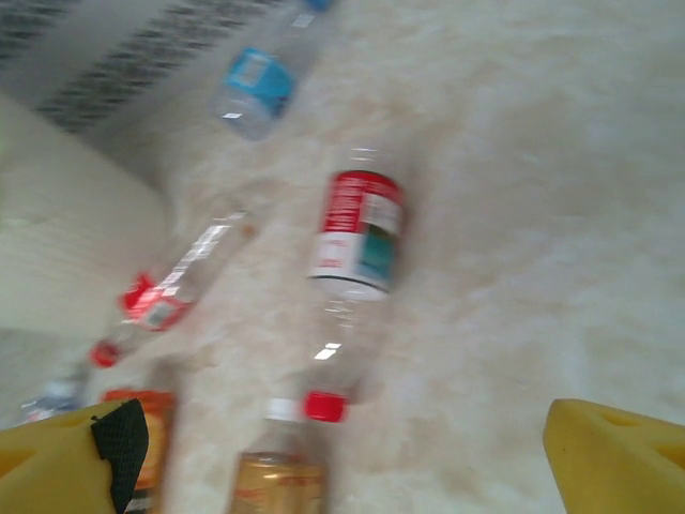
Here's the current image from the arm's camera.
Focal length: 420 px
The alignment correction needed for the bottle @ [260, 82] in the tool frame is 89 mm to the left and 49 mm up.
Compared with the fingertips, the white cap @ [284, 409] sits off to the side by 44 mm to the left.
The remaining forward travel before the fingers are even with the white cap @ [284, 409] is 168 mm.
